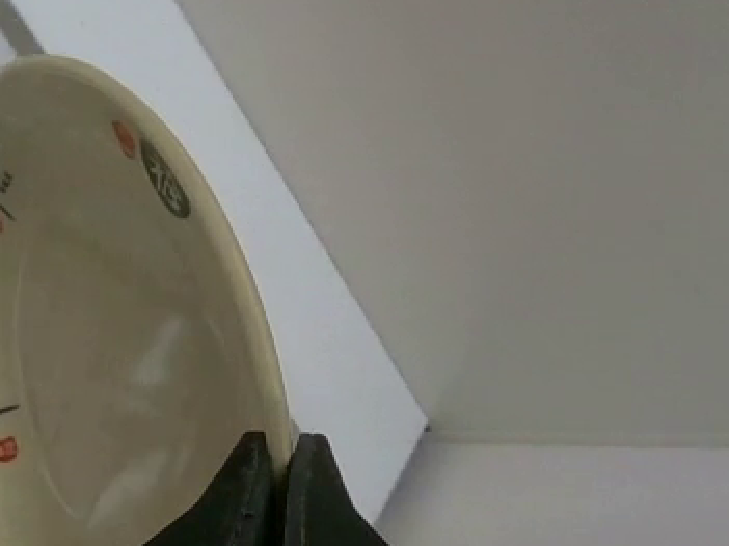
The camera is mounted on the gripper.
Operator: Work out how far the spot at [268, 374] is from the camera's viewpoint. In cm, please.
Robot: 13.7
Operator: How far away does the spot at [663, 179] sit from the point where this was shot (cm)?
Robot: 46.1
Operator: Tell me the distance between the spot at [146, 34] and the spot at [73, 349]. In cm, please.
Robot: 34.2
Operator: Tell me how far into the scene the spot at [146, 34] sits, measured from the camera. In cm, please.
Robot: 50.7
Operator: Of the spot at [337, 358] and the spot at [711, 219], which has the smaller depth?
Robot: spot at [711, 219]
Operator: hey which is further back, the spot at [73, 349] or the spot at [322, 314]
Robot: spot at [322, 314]
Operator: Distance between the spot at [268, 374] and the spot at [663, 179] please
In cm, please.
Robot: 37.6
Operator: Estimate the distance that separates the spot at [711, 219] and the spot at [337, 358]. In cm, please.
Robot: 27.2
